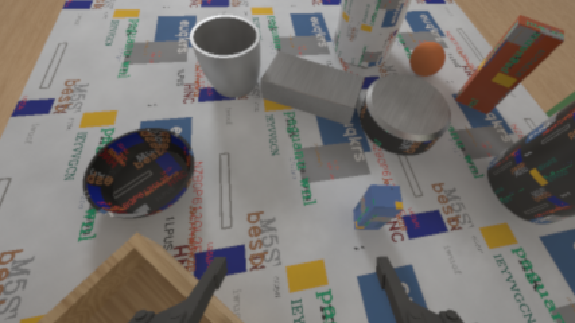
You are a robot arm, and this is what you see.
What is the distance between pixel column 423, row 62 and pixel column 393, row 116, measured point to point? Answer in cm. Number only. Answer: 10.4
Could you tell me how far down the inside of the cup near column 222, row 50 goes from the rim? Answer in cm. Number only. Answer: 5.7
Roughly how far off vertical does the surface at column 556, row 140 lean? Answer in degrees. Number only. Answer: 0
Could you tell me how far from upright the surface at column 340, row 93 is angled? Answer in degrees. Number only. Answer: 90
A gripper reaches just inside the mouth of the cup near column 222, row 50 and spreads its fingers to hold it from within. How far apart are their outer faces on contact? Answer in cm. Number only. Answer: 5.7
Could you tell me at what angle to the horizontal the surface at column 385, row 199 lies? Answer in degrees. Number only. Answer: 1
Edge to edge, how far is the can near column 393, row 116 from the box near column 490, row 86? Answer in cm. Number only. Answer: 4.5
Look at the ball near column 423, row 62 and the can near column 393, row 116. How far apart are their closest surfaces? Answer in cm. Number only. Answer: 3.4
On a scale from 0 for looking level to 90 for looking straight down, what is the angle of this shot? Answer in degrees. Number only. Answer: 61
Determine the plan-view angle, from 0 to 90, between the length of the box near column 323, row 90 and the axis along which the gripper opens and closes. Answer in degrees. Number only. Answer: 18
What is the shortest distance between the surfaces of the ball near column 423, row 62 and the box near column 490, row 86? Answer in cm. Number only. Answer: 3.2
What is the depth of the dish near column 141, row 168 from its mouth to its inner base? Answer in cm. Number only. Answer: 2.0
